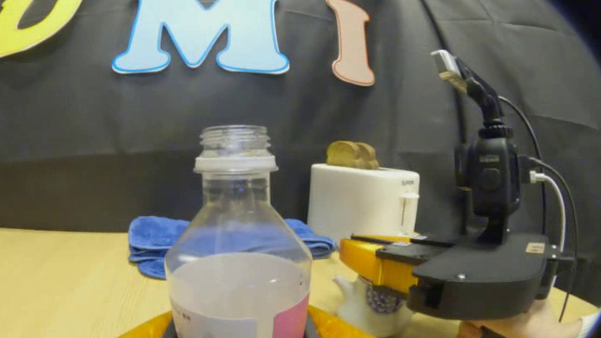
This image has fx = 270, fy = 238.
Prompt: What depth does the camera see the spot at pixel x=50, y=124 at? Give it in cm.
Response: 34.7 cm

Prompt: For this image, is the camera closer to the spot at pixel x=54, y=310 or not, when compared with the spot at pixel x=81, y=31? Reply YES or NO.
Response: YES

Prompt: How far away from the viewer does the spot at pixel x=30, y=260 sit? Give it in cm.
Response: 23.7 cm

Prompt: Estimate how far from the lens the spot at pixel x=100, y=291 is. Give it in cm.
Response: 22.9 cm

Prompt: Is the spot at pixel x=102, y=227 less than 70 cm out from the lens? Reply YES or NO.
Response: YES

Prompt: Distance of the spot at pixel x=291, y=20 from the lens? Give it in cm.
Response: 56.9 cm

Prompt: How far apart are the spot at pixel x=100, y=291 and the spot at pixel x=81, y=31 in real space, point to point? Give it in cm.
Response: 60.7 cm

